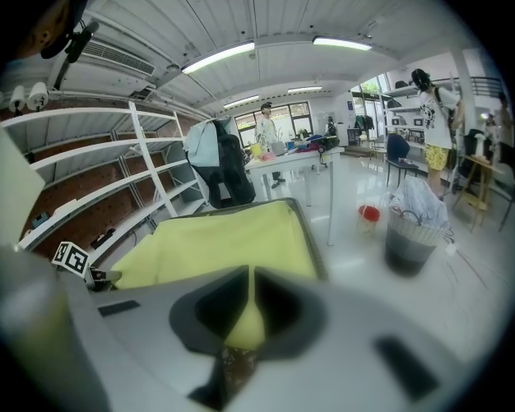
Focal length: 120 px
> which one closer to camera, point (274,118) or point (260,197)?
Point (260,197) is nearer.
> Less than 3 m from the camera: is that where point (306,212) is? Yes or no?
yes
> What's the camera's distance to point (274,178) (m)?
Its depth is about 2.82 m.
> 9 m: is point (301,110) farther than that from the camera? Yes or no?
no
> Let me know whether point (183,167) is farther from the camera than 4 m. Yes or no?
no
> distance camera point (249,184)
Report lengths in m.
Point (249,184) sits about 1.15 m away.
